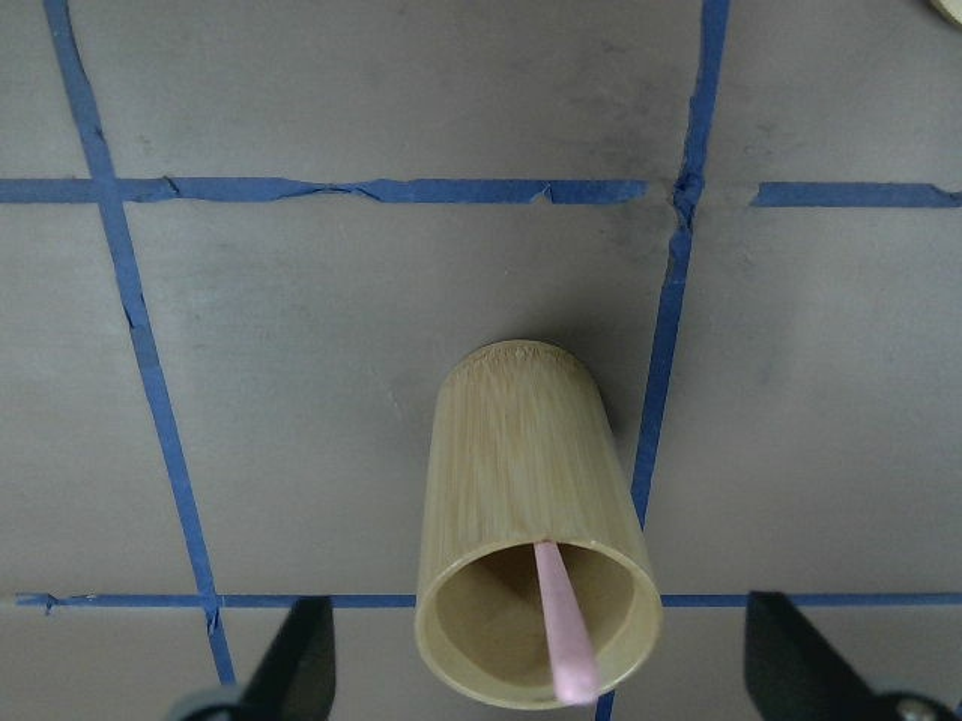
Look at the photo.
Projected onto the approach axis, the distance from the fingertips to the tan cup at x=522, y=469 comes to 75 millimeters.
